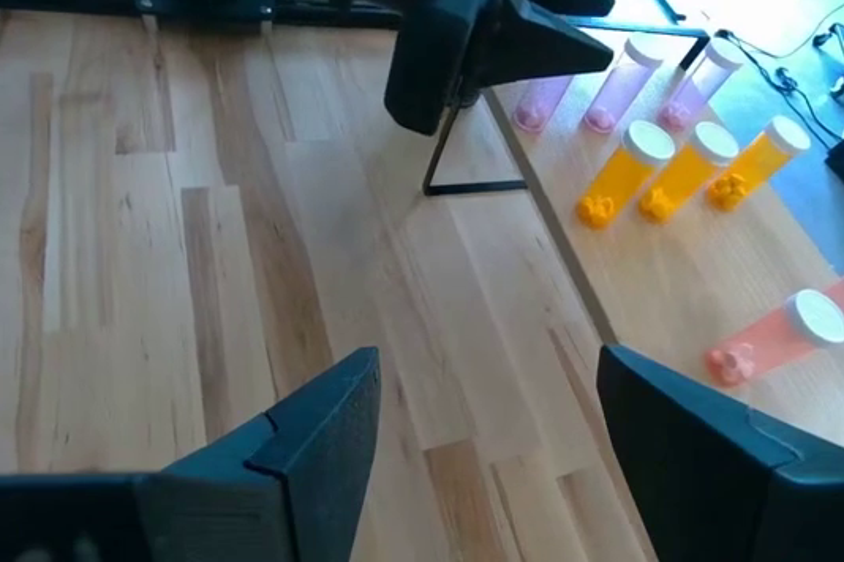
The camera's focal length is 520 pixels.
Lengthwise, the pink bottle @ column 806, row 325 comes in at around 2.6 in.
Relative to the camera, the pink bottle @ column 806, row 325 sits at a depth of 8.9 in.
